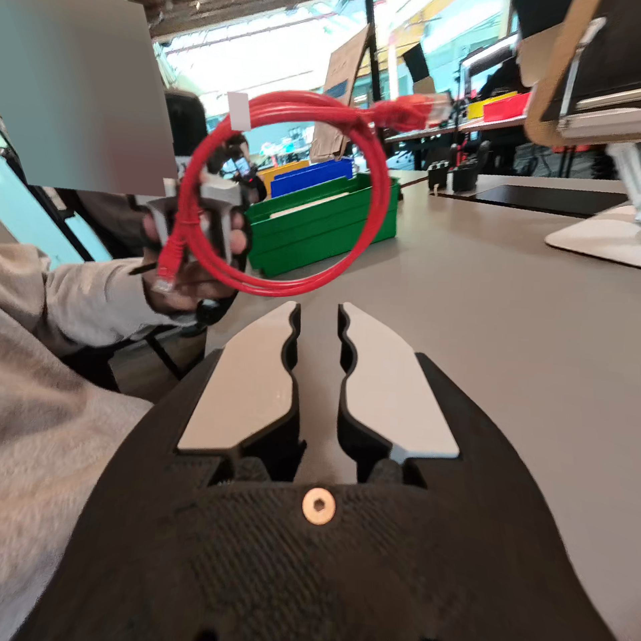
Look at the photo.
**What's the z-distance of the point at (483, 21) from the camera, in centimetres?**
484.4 centimetres

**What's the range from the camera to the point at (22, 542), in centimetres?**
14.8 centimetres

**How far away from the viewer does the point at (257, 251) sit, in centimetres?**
46.7 centimetres

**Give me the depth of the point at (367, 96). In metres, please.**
4.147 metres

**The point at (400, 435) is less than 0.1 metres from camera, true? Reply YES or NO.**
YES

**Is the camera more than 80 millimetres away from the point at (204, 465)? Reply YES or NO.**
NO

